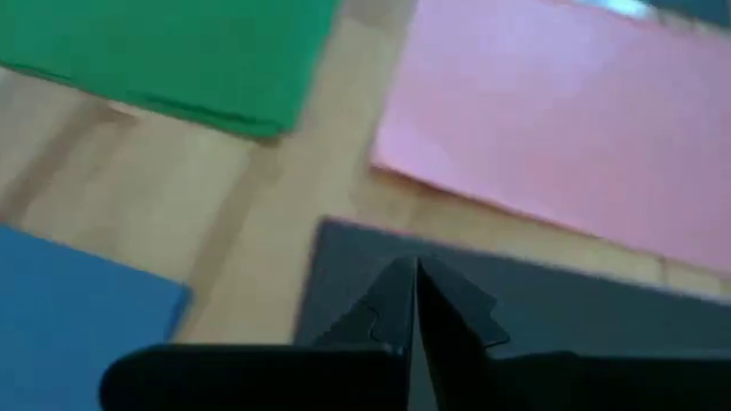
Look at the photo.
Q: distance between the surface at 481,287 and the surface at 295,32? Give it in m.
The straight-line distance between the surface at 481,287 and the surface at 295,32 is 0.217 meters.
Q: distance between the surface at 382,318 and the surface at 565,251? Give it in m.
The straight-line distance between the surface at 382,318 and the surface at 565,251 is 0.210 meters.
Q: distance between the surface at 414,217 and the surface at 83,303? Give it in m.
The straight-line distance between the surface at 414,217 and the surface at 83,303 is 0.181 meters.
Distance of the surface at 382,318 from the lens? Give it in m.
The distance between the lens and the surface at 382,318 is 0.067 meters.
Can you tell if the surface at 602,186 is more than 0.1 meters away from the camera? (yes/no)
Yes
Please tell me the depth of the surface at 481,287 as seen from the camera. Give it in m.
Measured from the camera, the surface at 481,287 is 0.217 meters away.
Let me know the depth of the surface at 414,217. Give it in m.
The camera sees the surface at 414,217 at a depth of 0.231 meters.
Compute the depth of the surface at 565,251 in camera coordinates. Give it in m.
The z-distance from the camera to the surface at 565,251 is 0.235 meters.
